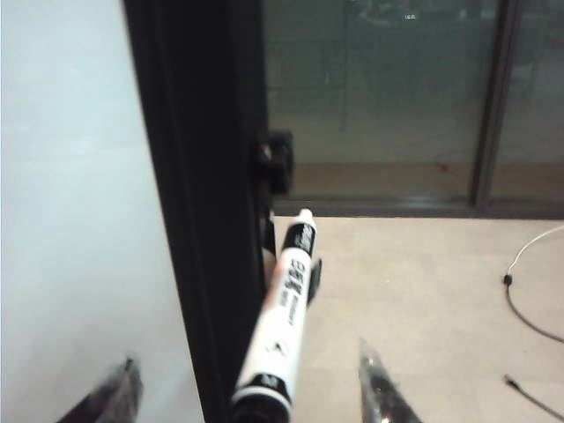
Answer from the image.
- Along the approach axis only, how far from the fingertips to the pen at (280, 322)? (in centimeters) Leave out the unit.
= 2.6
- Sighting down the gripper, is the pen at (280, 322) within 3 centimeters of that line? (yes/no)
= yes
